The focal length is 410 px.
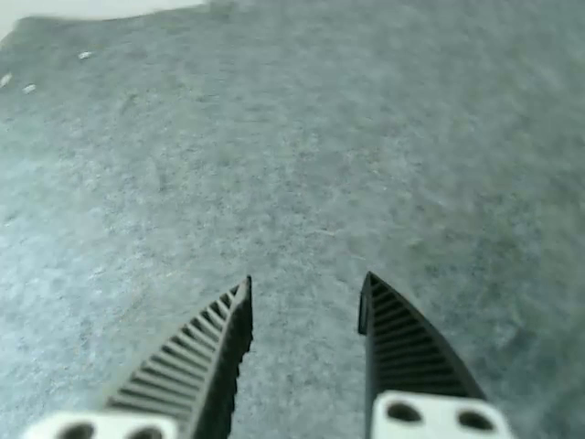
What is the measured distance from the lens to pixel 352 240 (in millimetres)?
261

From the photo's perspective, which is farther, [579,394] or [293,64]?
[293,64]

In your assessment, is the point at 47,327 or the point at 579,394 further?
the point at 47,327

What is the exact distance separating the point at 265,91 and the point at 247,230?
11.0 cm

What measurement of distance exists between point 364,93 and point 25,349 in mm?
301

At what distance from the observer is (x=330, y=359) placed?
24.2cm

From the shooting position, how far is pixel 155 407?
0.076 m

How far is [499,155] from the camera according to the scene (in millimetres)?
259

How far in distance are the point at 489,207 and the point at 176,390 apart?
225mm

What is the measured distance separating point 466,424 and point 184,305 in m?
0.226

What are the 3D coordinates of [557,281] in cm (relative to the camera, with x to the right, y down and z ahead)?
(14.7, 3.3, 22.9)

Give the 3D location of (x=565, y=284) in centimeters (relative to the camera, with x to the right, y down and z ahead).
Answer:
(15.1, 3.5, 22.8)

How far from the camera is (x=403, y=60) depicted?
0.294 meters

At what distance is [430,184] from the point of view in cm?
26.2

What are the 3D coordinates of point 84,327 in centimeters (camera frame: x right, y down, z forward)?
(-14.3, 7.3, 28.7)

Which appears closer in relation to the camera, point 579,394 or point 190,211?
point 579,394

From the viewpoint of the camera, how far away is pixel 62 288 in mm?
301

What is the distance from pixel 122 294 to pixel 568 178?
29.5 centimetres

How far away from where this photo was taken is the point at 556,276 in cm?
23.0

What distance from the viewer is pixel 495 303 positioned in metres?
0.232

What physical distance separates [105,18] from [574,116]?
389 millimetres
